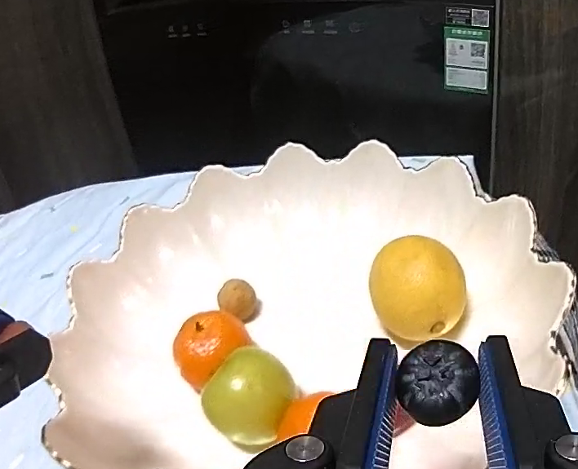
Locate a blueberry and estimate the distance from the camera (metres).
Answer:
(437, 383), 0.111 metres

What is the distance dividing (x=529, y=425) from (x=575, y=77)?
40.7 centimetres

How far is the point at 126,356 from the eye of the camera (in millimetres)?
294

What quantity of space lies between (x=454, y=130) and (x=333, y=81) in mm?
143

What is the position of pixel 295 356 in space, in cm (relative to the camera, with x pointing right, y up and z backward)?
(0.2, -7.1, -29.1)

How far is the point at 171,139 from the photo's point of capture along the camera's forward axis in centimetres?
74.8

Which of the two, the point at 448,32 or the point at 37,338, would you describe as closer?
the point at 37,338

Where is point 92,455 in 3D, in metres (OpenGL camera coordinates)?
(-0.100, -0.102, -0.212)

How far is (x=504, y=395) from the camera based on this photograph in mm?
88

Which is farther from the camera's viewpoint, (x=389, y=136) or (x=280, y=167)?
(x=389, y=136)

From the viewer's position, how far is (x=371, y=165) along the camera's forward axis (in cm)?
34.4

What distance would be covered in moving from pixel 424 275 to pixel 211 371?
0.412 ft

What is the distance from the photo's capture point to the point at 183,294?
336 millimetres

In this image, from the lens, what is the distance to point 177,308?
0.33m

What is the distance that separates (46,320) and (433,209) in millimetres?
311

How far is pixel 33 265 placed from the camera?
433 millimetres

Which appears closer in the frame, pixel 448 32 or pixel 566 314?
pixel 566 314

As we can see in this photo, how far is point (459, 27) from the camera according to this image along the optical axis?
16.32 inches
